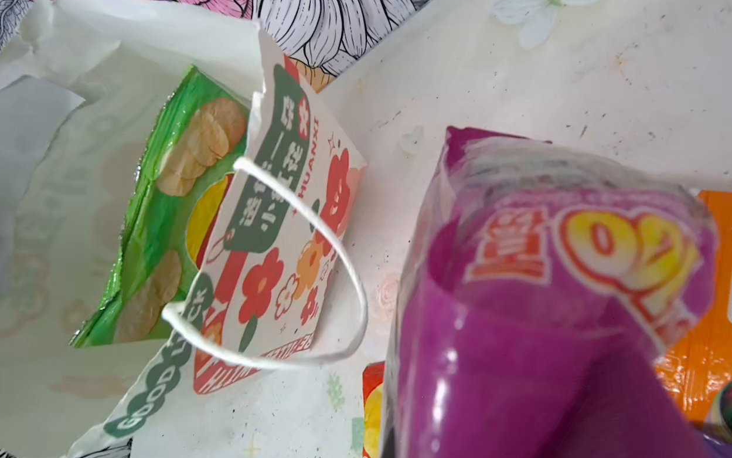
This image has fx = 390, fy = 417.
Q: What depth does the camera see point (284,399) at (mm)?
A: Around 457mm.
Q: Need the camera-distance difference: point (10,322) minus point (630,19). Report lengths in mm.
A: Around -42mm.
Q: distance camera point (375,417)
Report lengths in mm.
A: Around 337mm.
